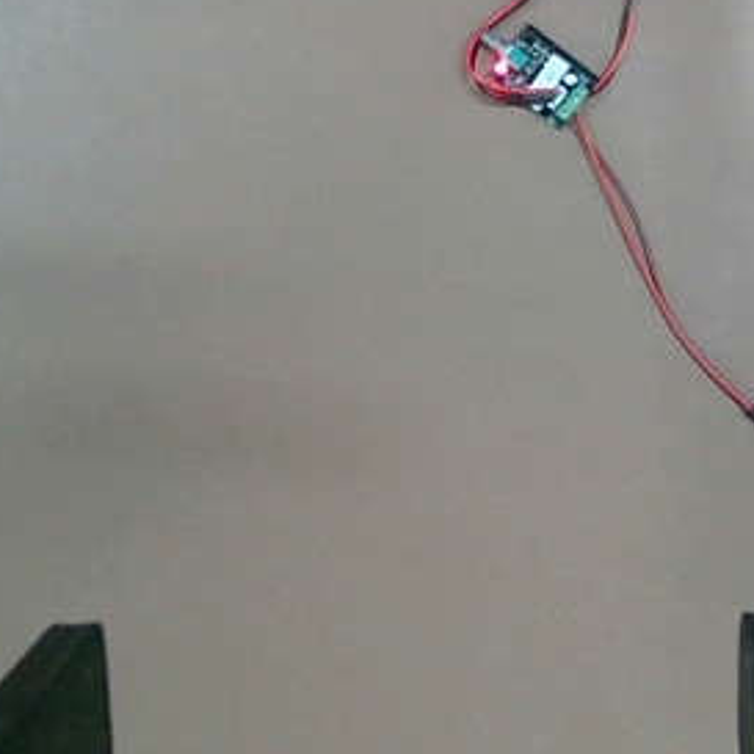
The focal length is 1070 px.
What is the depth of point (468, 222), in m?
0.589
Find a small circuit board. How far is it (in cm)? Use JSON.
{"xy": [534, 62], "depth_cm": 57.2}
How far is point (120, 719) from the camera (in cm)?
61.1
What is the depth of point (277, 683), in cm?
61.0
